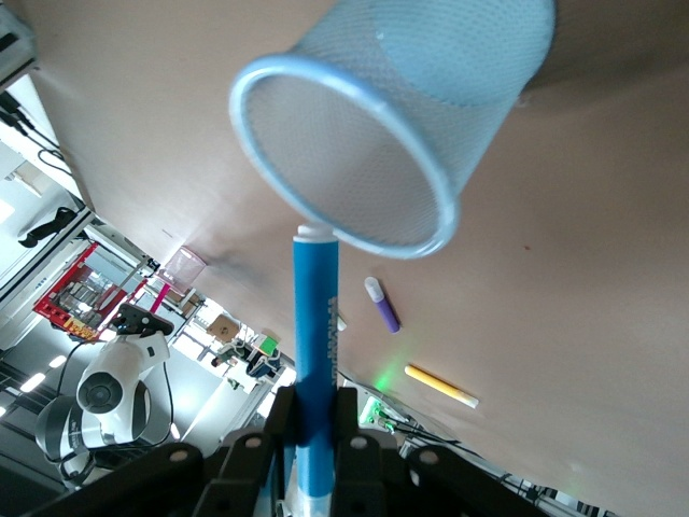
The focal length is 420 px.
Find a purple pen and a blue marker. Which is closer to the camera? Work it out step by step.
Purple pen: at (371, 284), depth ≈ 48.9 cm
Blue marker: at (317, 248), depth ≈ 12.6 cm
Depths: 12.6 < 48.9
Closer: blue marker
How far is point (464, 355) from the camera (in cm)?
53.5
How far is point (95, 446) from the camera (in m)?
0.675
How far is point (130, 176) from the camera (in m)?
0.768
